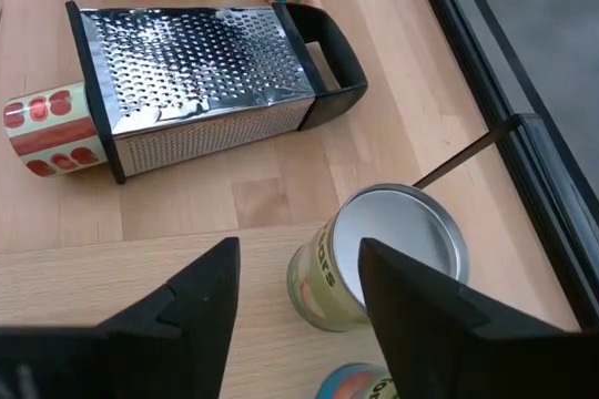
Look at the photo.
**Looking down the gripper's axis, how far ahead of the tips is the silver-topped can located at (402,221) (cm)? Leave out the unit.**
6.2

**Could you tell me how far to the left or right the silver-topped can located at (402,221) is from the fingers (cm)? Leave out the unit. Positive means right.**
5.4

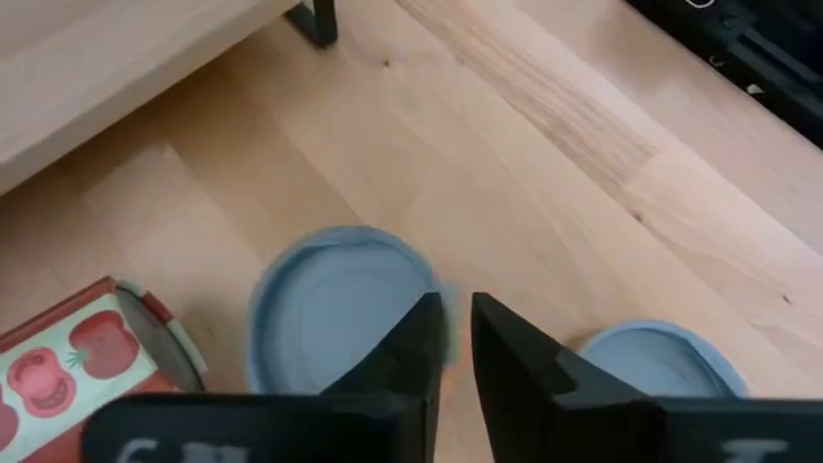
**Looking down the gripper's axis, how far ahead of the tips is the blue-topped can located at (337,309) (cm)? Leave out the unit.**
2.6

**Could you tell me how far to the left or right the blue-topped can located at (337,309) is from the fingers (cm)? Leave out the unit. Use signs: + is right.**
-3.6

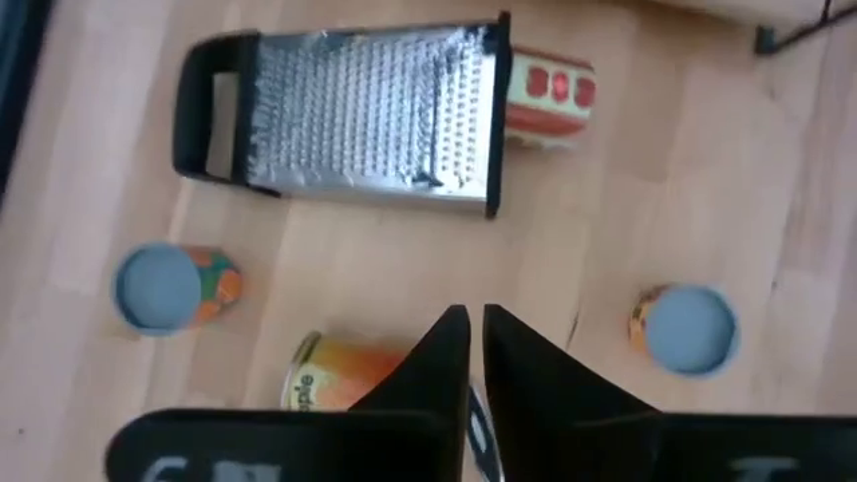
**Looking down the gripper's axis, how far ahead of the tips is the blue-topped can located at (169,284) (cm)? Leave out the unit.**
16.8

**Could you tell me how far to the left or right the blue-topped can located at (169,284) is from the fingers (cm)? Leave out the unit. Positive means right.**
-18.9

